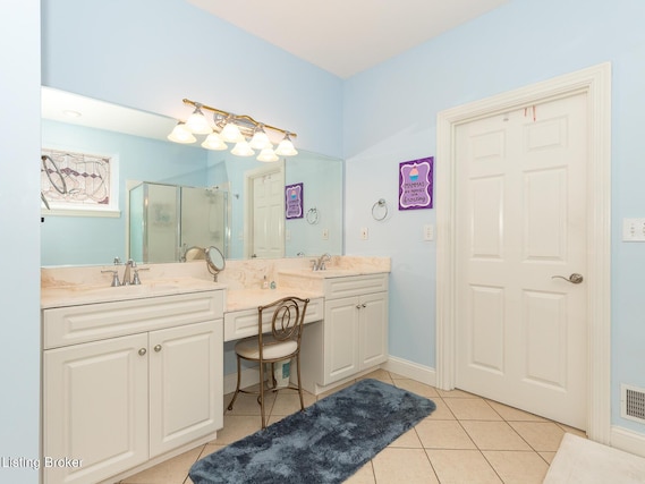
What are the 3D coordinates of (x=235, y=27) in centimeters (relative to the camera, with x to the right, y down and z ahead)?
(-65, -159, 247)

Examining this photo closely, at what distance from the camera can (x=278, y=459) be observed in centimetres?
172

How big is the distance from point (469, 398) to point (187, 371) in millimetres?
1984

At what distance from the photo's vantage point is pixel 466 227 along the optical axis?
2569 millimetres

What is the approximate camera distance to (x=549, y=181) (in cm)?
217

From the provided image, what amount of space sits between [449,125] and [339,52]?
3.69 ft

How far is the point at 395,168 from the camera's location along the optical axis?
9.48 feet

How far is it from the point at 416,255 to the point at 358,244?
0.61m

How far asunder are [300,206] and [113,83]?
1.59 meters

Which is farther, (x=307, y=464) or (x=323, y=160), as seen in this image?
(x=323, y=160)

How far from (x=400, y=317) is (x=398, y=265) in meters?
0.44

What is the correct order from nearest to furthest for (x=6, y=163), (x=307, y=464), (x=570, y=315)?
(x=6, y=163)
(x=307, y=464)
(x=570, y=315)

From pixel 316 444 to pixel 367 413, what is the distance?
0.49 metres

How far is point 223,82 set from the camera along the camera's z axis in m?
2.42

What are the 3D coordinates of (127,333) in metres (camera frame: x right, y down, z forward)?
(-0.90, 0.42, 1.53)

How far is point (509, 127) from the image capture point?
7.67ft

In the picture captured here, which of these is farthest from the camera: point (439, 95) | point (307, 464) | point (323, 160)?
point (323, 160)

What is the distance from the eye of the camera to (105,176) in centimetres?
195

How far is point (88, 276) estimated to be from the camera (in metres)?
1.88

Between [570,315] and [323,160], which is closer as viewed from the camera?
[570,315]

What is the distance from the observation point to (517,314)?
7.60 feet

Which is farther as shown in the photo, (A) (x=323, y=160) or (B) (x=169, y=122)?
(A) (x=323, y=160)

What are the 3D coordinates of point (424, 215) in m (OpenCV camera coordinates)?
(0.82, -0.21, 2.70)
